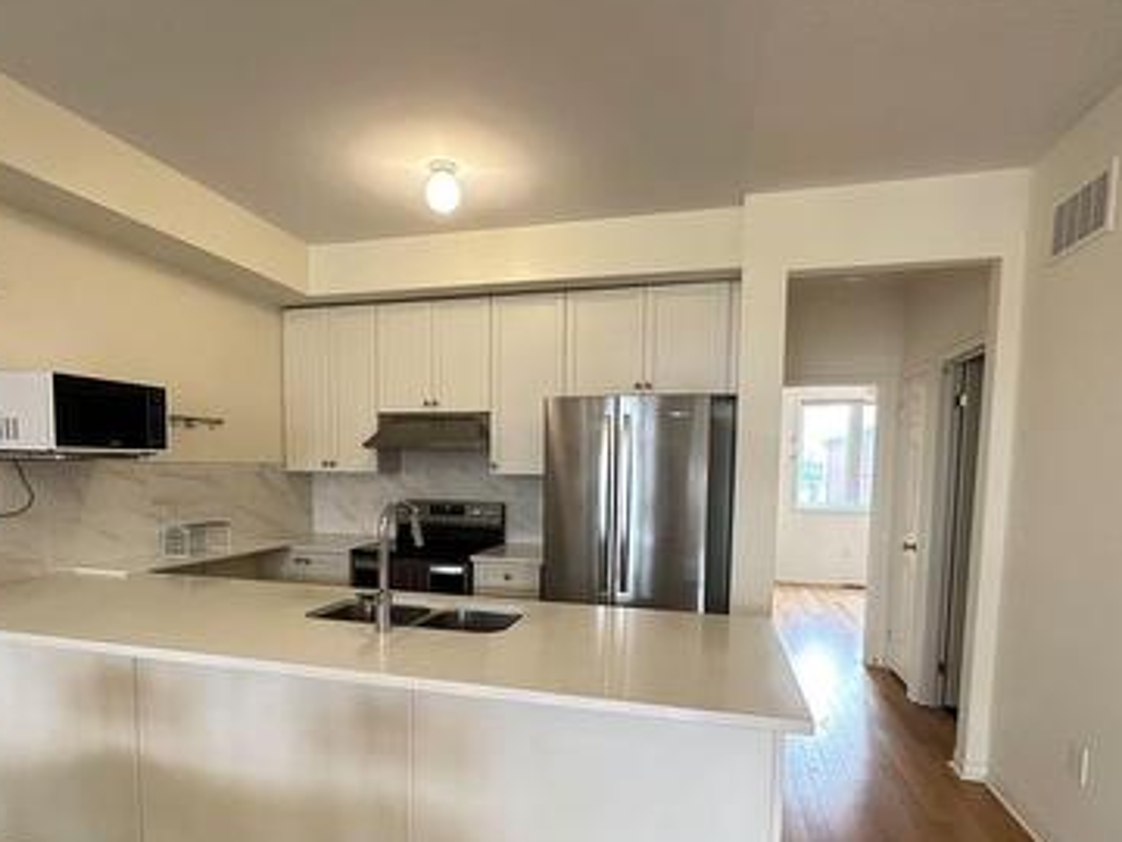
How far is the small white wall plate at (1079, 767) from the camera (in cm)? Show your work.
Opposite edges: (1083, 740), (1079, 788)
True size ≈ 16.6 cm
Size in pixels = √((1083 − 1079)² + (788 − 740)²) = 48 px
Focal length ≈ 650 px
Depth = focal length × true size ÷ size in pixels = 650 × 16.6 ÷ 48 = 224.8 cm
